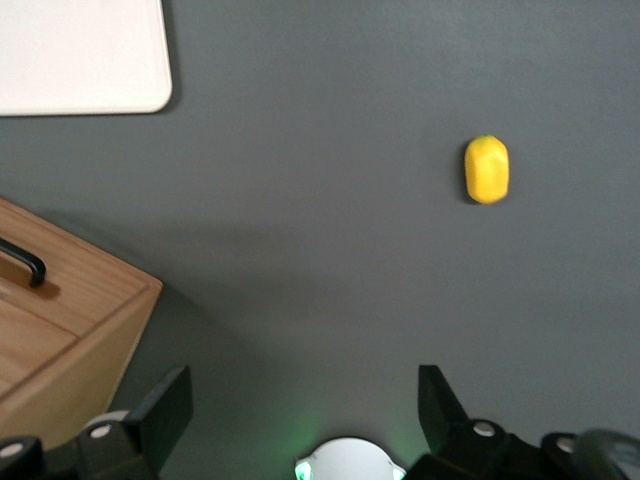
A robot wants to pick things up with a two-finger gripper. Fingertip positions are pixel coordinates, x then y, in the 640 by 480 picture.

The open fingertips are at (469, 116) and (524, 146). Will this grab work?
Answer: No

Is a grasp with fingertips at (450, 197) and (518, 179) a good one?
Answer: Yes

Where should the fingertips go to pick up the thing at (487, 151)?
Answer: [[460, 196], [506, 140]]

